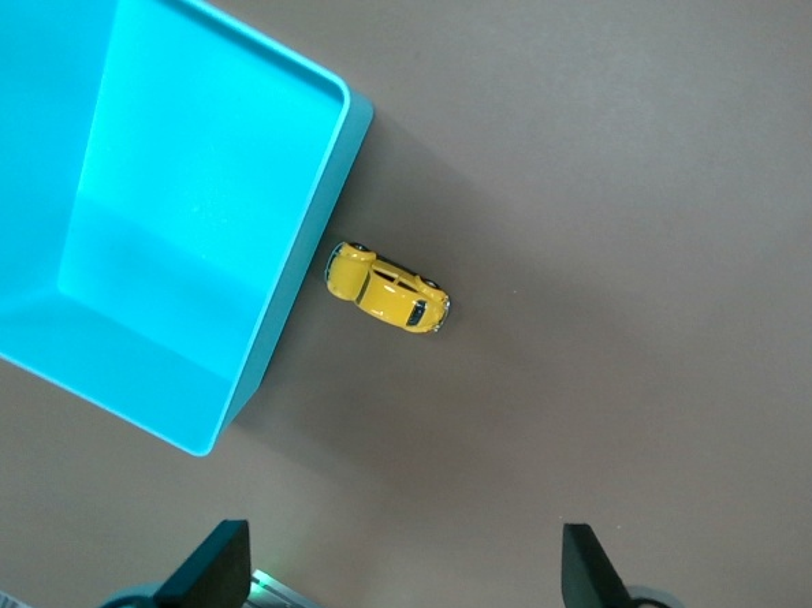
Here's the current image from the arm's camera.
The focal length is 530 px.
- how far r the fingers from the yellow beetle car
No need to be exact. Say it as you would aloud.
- Thirty centimetres.
